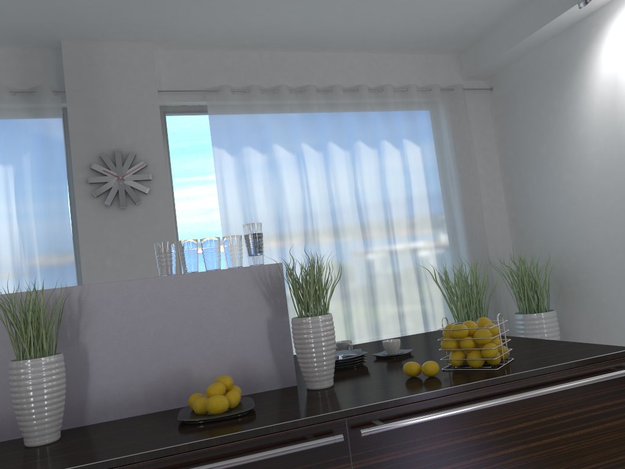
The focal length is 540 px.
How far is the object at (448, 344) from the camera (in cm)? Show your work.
Opposite edges: (441, 344), (458, 344)
Real size ≈ 6.2 cm
Size in the image = 458 − 441 = 17 px
Distance from the camera = focal length × real size ÷ size in the image = 540 × 6.2 ÷ 17 = 196.9 cm
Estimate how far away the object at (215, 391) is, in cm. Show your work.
Opposite edges: (206, 390), (225, 390)
Real size ≈ 6.0 cm
Size in the image = 225 − 206 = 19 px
Distance from the camera = focal length × real size ÷ size in the image = 540 × 6.0 ÷ 19 = 170.5 cm
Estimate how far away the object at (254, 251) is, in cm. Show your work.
Opposite edges: (253, 233), (255, 265)
Real size ≈ 11.9 cm
Size in the image = √((255 − 253)² + (265 − 233)²) = 32 px
Distance from the camera = focal length × real size ÷ size in the image = 540 × 11.9 ÷ 32 = 200.8 cm
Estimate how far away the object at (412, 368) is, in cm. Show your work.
Opposite edges: (403, 369), (421, 369)
Real size ≈ 6.1 cm
Size in the image = 421 − 403 = 18 px
Distance from the camera = focal length × real size ÷ size in the image = 540 × 6.1 ÷ 18 = 183.0 cm
